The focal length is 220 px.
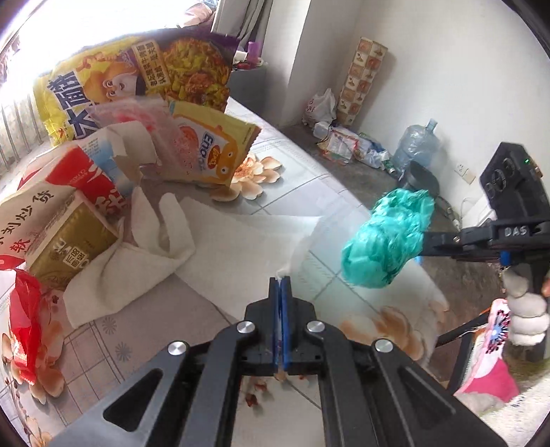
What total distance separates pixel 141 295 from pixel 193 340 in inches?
2.08

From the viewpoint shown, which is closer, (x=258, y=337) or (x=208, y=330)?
(x=258, y=337)

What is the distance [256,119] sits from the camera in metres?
0.348

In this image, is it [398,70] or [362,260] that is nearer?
[362,260]

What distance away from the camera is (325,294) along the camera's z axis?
0.169m

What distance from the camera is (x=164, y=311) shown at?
5.27 inches

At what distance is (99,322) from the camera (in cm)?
11.1

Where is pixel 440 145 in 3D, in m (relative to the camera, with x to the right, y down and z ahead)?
(1.071, -0.522, 1.048)

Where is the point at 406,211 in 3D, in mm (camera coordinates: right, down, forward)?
(116, -12, 168)

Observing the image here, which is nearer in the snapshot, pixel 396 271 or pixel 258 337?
pixel 258 337

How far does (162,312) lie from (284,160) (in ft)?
0.735

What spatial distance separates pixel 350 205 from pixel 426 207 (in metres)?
0.095

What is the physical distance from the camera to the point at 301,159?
28.7 cm

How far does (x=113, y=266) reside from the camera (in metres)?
0.130

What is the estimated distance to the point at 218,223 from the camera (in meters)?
0.191

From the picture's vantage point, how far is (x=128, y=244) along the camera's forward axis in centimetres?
14.3

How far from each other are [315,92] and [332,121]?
9.52 inches

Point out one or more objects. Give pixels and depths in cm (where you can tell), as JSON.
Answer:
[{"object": "red wrapper", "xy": [27, 313]}, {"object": "white paper napkin", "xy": [247, 242], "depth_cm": 18.3}, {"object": "crumpled green plastic bag", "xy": [385, 239], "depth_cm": 13.6}, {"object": "flowered table", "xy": [304, 178], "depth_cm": 25.9}]
